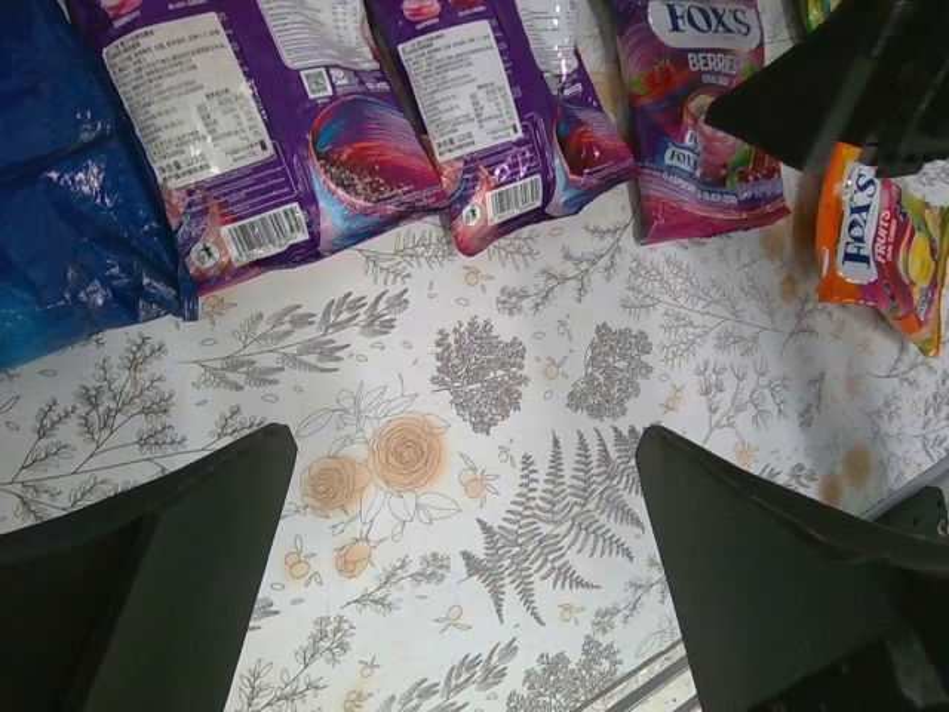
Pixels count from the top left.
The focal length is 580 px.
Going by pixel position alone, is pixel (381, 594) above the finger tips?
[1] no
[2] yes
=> 1
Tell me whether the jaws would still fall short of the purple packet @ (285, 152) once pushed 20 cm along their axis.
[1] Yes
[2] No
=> 2
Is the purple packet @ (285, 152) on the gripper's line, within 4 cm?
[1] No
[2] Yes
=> 1
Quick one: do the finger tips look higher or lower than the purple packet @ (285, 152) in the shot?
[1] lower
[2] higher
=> 1
